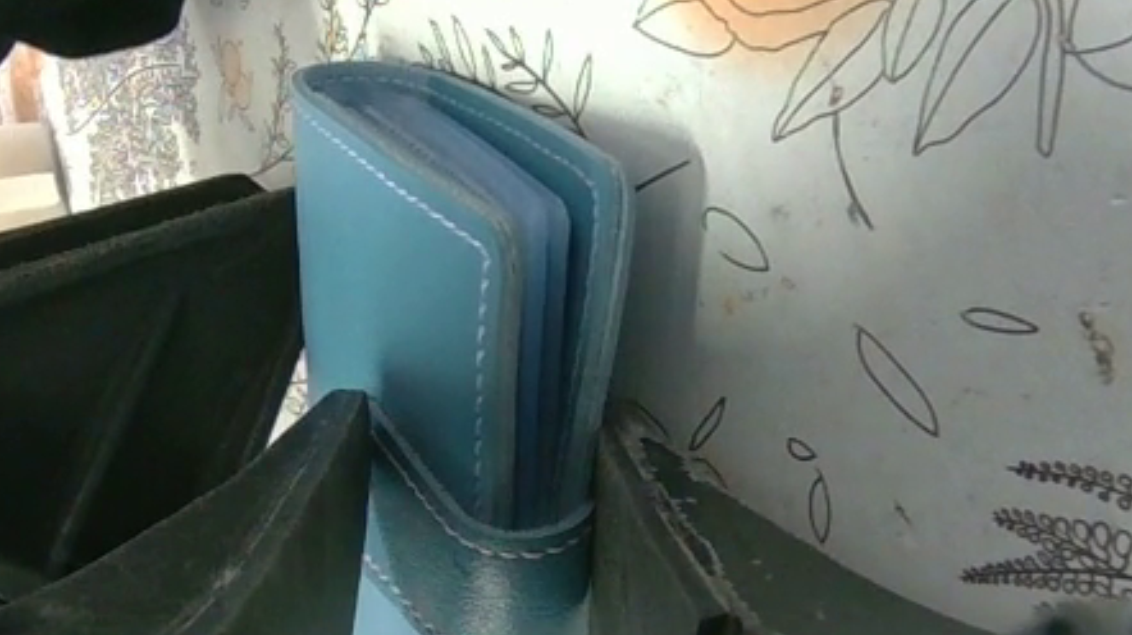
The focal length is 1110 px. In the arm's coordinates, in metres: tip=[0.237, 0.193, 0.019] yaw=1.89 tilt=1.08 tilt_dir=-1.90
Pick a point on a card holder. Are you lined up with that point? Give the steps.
Card holder: pixel (459, 198)
Going straight down, the gripper lands at: (476, 422)
Offset right in the image ≈ 0.009 m
Offset up in the image ≈ 0.034 m
Image right, in the arm's axes = (cos(yaw), sin(yaw)) = (cos(1.89), sin(1.89)) = (-0.314, 0.949)
Image up, in the arm's axes = (-sin(yaw), cos(yaw)) = (-0.949, -0.314)
Move = offset right × image right + offset up × image up = 0.009 × (-0.314, 0.949) + 0.034 × (-0.949, -0.314) = (-0.035, -0.002) m
New position = tip + move = (0.237, 0.193) + (-0.035, -0.002) = (0.202, 0.191) m
Length of the move = √((-0.035)² + (-0.002)²) = 0.035 m
Lined up (within 0.02 m)? 0.035 ≥ 0.02, so no
